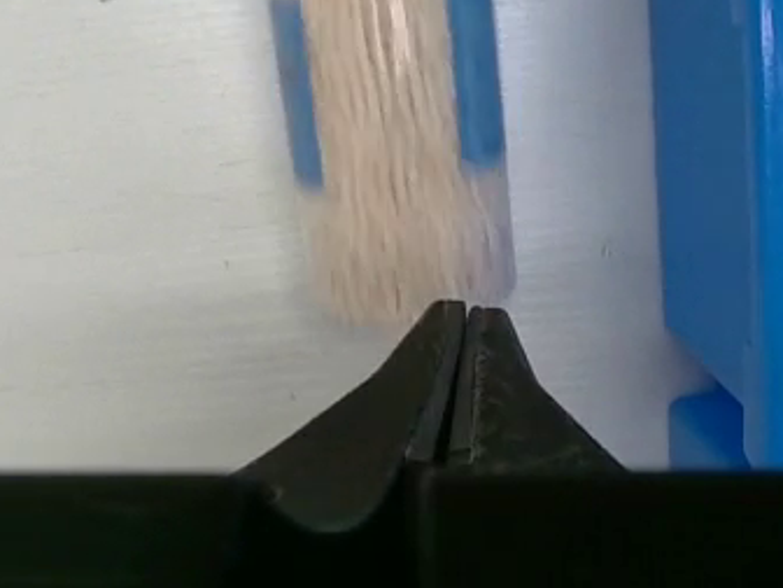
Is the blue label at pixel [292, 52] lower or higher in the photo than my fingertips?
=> Higher
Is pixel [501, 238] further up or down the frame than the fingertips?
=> Up
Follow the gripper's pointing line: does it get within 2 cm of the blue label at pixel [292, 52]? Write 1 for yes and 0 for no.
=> 0
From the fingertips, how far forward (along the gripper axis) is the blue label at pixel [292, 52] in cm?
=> Around 9.3 cm
